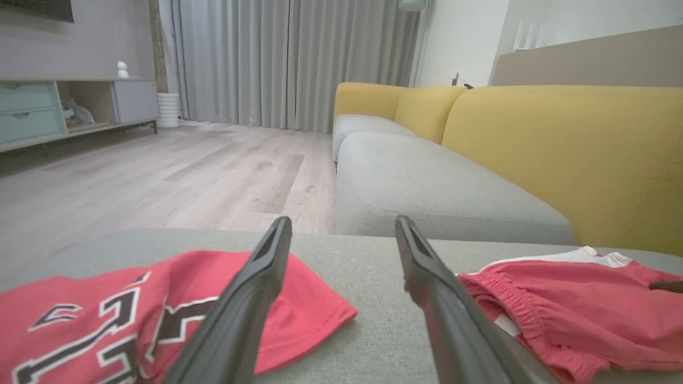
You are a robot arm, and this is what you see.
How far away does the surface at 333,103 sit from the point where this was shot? 345.5 cm.
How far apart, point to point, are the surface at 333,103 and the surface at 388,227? 320.7 cm.
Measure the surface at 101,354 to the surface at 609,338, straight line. 32.6 cm.
